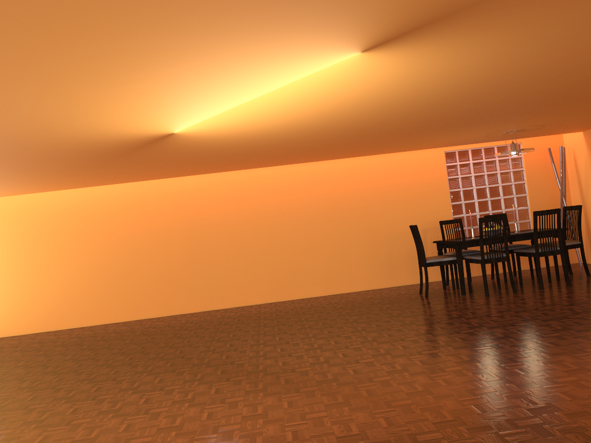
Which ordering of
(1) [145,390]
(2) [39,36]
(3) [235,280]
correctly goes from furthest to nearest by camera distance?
(3) [235,280], (1) [145,390], (2) [39,36]

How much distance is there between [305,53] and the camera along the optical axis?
240 cm

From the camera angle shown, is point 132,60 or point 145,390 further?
point 145,390

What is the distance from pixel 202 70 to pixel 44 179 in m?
3.46

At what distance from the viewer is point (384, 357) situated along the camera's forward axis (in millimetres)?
3348

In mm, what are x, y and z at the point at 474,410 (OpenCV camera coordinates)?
(801, 847, 2295)

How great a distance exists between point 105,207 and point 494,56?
5.22 meters

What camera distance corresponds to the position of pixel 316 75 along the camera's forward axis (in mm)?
2756

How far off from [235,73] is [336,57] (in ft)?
1.67

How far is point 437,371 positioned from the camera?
293 centimetres

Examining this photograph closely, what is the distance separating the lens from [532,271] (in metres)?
5.98

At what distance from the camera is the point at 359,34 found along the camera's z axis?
2.23 m

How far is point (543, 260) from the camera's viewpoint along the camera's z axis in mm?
6921

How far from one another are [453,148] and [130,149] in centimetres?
442

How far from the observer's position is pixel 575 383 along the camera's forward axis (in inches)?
97.6

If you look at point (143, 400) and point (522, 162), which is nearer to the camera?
point (143, 400)

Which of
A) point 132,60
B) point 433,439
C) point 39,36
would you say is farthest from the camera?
point 132,60

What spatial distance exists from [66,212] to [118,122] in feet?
12.5

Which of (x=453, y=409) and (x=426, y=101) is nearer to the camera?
(x=453, y=409)

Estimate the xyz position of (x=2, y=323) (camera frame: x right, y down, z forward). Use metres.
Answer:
(-3.71, 1.29, 6.47)

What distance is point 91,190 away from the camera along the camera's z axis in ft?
21.6

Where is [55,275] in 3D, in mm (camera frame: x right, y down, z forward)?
(-3057, 688, 6525)

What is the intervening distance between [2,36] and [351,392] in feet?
7.44
